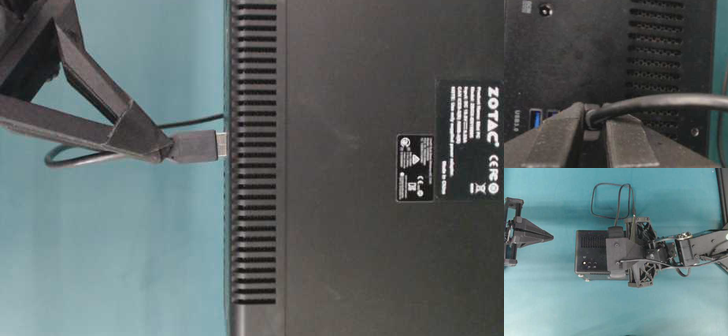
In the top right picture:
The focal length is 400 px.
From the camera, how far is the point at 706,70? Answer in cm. 20.5 cm
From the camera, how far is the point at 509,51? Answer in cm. 18.0 cm
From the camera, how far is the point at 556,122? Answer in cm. 13.0 cm
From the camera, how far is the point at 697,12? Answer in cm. 20.4 cm
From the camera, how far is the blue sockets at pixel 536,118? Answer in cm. 18.3 cm
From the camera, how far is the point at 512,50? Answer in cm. 18.1 cm
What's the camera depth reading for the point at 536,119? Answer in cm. 18.3 cm
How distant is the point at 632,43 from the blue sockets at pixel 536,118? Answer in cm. 5.9 cm
